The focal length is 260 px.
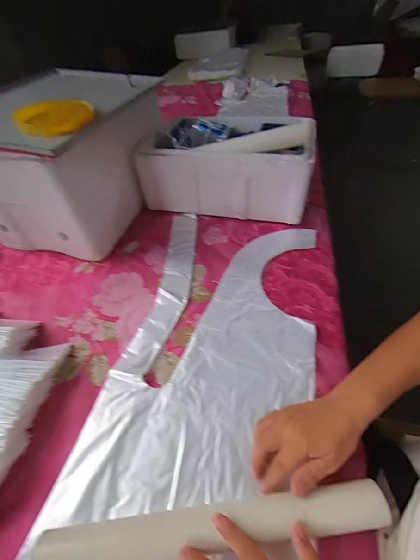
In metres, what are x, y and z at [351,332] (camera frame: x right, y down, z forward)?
(0.610, 0.229, 1.134)

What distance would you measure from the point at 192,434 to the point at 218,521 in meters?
0.104

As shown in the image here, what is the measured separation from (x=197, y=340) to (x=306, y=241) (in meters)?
0.329

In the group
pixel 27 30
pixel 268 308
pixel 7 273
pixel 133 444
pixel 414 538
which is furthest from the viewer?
pixel 27 30

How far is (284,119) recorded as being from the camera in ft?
2.180

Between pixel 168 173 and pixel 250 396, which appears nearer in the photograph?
pixel 250 396

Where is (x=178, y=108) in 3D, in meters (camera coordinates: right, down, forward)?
(-0.141, -0.761, 1.170)

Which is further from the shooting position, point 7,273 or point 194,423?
point 7,273

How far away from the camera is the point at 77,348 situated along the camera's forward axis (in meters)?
0.453

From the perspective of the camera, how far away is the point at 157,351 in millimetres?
436

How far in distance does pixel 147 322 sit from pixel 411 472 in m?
0.417

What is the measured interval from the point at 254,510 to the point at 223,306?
286 millimetres

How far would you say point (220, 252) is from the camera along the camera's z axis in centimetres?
58.3

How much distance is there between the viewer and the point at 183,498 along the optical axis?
12.24 inches

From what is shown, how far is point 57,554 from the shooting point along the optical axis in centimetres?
26.5

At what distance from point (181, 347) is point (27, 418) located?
22.8 centimetres

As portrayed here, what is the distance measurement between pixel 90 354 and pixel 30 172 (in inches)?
12.39

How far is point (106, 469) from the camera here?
1.092 feet

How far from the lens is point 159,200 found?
2.147 ft

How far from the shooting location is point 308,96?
49.70 inches

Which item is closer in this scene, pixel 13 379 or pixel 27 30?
pixel 13 379

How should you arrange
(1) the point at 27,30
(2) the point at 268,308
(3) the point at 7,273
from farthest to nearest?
1. (1) the point at 27,30
2. (3) the point at 7,273
3. (2) the point at 268,308

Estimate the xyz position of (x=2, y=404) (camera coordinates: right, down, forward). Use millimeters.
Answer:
(-280, 168, 353)
